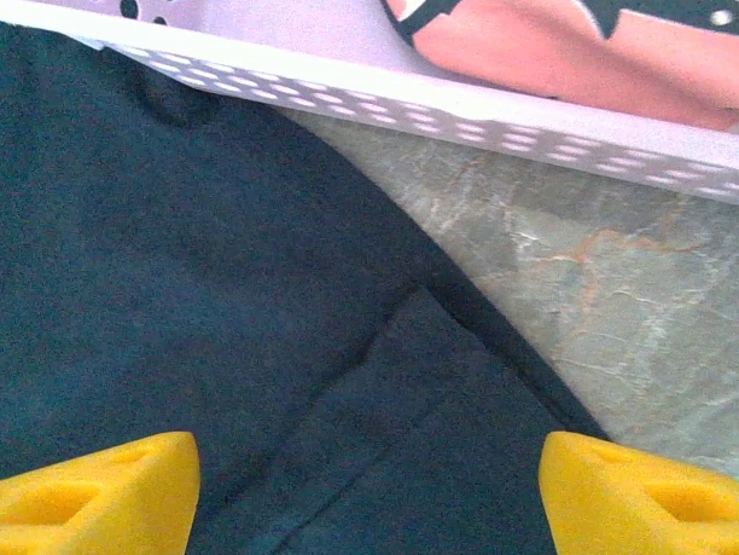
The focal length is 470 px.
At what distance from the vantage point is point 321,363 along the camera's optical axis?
19.1cm

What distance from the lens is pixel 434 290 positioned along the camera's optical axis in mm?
180

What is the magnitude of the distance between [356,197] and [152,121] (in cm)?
9.6

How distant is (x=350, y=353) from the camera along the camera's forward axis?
0.188 m

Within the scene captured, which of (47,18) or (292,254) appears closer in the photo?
(47,18)

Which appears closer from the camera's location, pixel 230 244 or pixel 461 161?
pixel 461 161

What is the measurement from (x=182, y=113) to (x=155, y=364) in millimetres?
109

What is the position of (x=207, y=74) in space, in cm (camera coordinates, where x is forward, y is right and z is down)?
(15.1, -5.2, -6.5)

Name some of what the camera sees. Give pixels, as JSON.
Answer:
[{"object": "salmon-pink shark-print garment", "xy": [557, 46]}]

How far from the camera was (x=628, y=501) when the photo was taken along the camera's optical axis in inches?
2.55

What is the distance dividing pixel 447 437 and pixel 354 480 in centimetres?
4.2

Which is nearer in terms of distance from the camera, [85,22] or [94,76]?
[85,22]

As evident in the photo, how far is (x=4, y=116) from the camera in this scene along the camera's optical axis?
0.217 metres

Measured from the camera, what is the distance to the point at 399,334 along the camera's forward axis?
184 millimetres

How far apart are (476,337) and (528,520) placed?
0.231ft

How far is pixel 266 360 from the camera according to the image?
0.643ft

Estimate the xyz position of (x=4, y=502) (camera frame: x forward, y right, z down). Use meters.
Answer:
(0.065, -0.051, 0.031)

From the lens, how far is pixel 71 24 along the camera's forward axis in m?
0.113
